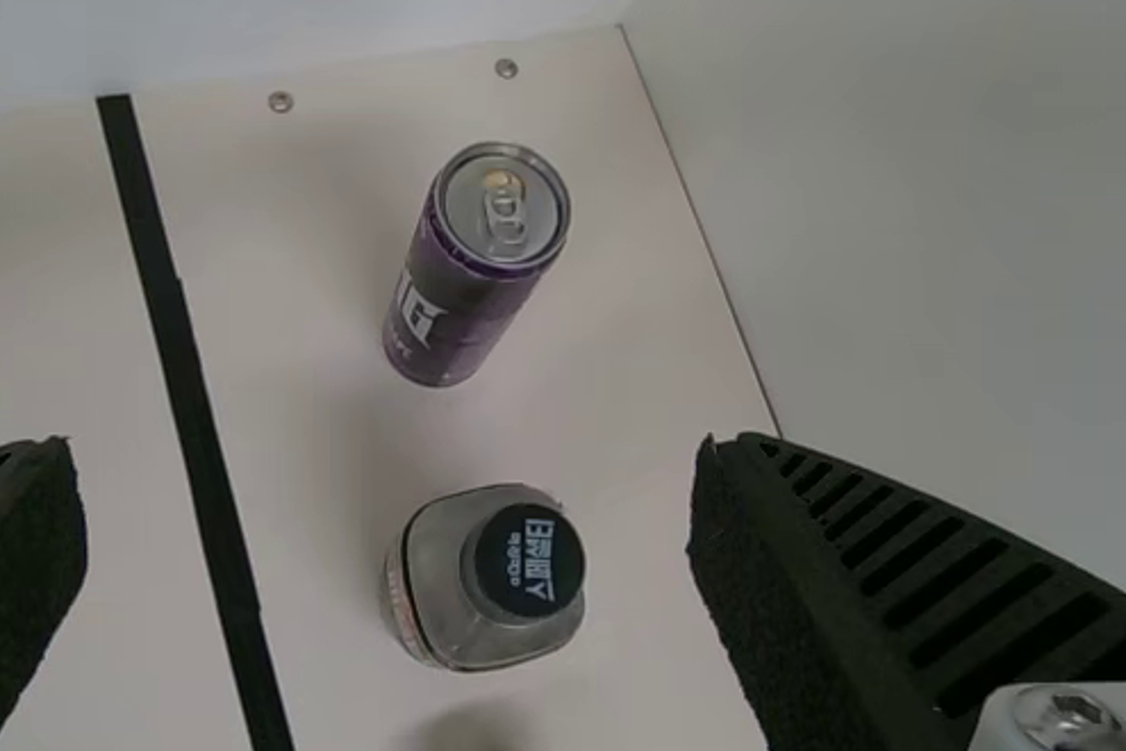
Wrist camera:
**Question:** To grasp the can at (x=492, y=224), what opening width is needed?
[A] 9.4 cm [B] 5.4 cm [C] 16.5 cm
**Answer:** B

**Question:** Tell me the distance between the camera and the can at (x=492, y=224).
[A] 34.0 cm [B] 17.3 cm
**Answer:** A

